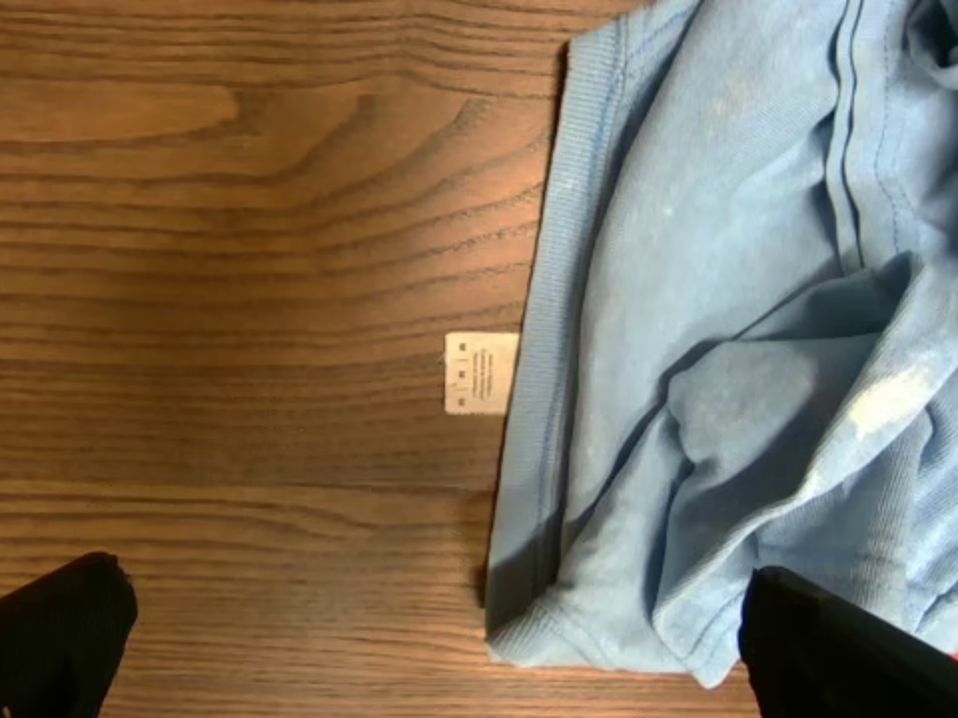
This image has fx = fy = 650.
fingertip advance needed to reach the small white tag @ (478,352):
11 centimeters
